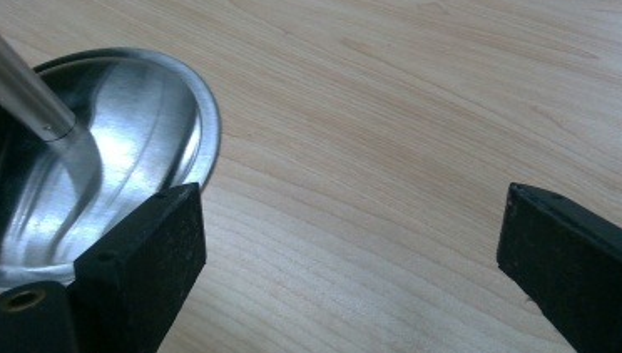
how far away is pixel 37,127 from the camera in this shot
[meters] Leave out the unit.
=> 0.17
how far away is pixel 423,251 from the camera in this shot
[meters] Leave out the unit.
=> 0.16
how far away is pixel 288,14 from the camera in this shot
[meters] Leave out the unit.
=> 0.24
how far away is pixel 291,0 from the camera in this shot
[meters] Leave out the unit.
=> 0.25
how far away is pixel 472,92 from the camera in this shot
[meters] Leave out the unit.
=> 0.20
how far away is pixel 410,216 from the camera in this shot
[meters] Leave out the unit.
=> 0.17
